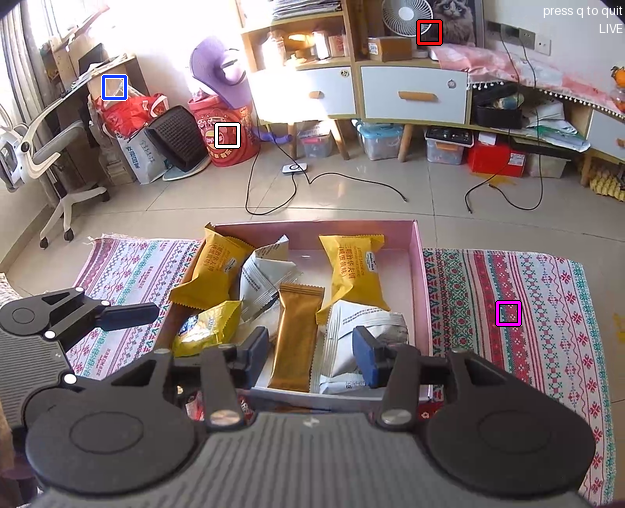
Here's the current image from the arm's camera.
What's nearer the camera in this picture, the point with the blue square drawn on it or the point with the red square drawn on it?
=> point with the red square drawn on it
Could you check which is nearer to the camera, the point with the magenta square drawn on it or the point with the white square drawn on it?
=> point with the magenta square drawn on it
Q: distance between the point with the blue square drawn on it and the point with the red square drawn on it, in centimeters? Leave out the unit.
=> 149.0
